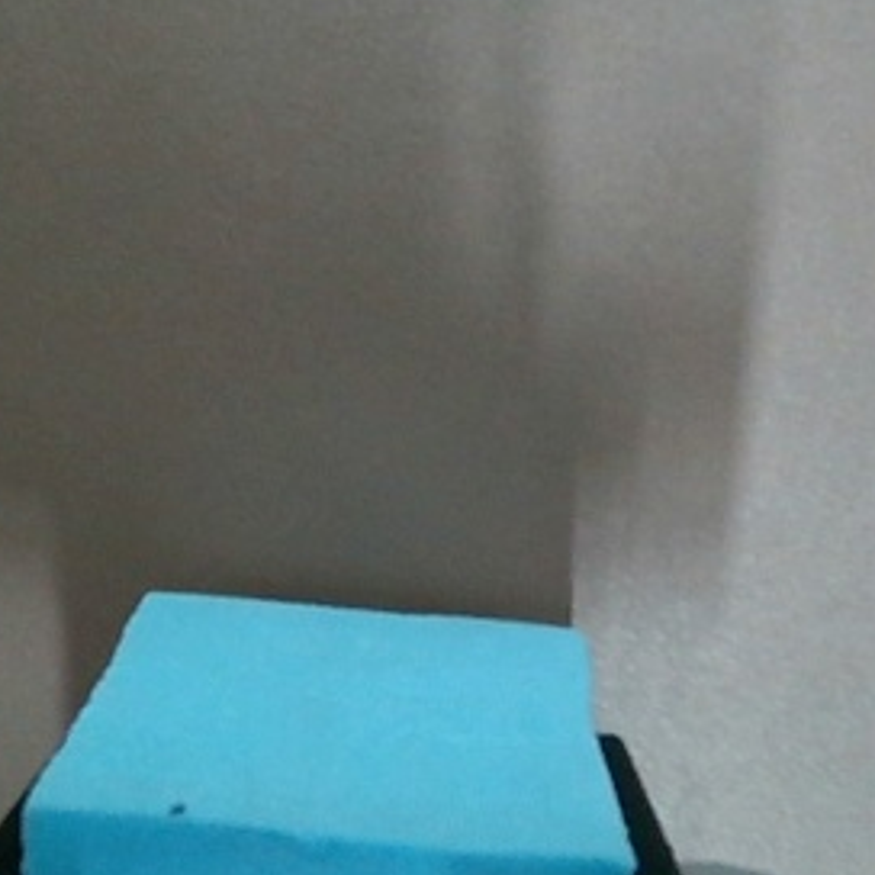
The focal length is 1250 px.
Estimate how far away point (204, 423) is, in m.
0.172
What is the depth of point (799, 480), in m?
0.170
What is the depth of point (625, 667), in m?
0.177
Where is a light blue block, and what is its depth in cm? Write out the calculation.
Location: (326, 847)
Edges: (27, 857), (628, 857)
Size in pixels = 628 - 27 = 601 px
Real size ≈ 5.7 cm
Distance = focal length × real size / size in pixels = 1250 × 5.7 / 601 = 11.9 cm
